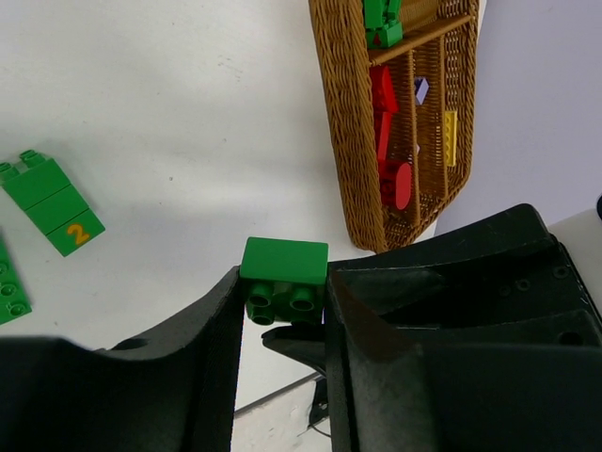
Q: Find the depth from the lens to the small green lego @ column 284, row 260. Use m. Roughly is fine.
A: 0.13
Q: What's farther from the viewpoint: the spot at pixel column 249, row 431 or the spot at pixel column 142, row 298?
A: spot at pixel column 249, row 431
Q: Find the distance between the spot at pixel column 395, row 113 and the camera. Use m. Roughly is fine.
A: 0.48
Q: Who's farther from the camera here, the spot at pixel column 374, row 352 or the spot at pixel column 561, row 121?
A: spot at pixel column 561, row 121
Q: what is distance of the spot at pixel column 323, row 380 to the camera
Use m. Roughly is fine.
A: 0.56
